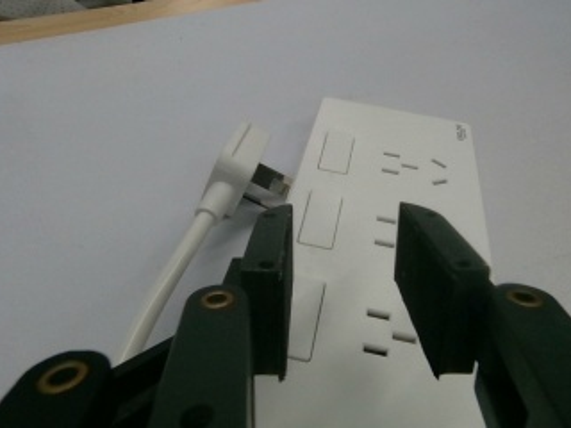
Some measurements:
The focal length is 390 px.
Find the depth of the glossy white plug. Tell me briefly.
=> Measured from the camera, the glossy white plug is 6.4 in away.
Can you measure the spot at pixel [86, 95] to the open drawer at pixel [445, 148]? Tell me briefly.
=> I can't find the open drawer in this picture.
